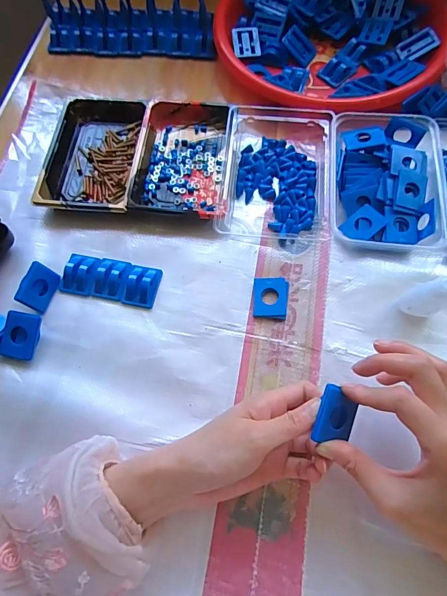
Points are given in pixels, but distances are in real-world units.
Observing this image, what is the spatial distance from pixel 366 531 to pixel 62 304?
34.9 centimetres

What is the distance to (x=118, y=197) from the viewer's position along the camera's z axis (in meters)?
0.434

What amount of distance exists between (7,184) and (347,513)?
0.504 meters

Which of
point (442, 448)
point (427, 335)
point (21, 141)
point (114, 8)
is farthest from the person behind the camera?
point (114, 8)

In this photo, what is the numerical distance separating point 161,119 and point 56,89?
0.160 m

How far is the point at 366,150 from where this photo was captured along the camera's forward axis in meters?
0.419

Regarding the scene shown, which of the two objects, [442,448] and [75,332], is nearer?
[442,448]

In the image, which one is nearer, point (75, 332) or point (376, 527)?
point (376, 527)

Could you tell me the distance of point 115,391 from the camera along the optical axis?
0.351 metres

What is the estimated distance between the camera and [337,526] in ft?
0.989

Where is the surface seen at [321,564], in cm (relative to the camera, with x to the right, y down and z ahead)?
(7.6, 20.8, 29.2)

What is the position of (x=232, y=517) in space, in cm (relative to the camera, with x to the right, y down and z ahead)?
(0.7, 18.2, 31.1)

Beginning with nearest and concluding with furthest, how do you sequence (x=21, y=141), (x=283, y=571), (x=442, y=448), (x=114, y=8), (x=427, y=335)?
(x=442, y=448)
(x=283, y=571)
(x=427, y=335)
(x=21, y=141)
(x=114, y=8)

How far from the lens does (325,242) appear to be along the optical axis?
1.314 ft

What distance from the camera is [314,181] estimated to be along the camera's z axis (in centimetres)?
42.6

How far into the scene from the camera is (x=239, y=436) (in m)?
0.271

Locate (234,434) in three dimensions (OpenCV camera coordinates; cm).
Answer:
(0.8, 10.0, 27.3)

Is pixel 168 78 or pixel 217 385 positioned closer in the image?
pixel 217 385

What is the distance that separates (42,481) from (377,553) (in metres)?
0.259

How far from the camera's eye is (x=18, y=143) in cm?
47.5

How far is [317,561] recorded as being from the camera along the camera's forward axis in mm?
293

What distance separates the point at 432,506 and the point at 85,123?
53.7 cm

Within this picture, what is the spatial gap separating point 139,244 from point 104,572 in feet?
0.958
